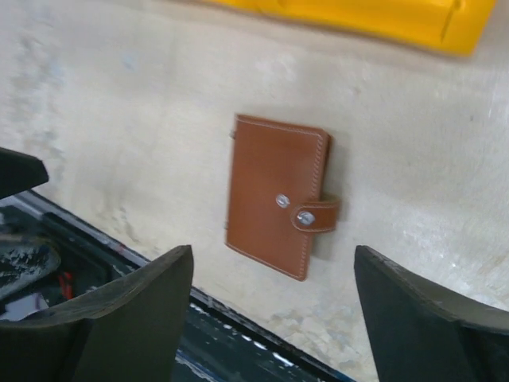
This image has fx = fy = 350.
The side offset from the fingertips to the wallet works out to 3 mm right.
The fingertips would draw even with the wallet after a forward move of 72 mm.
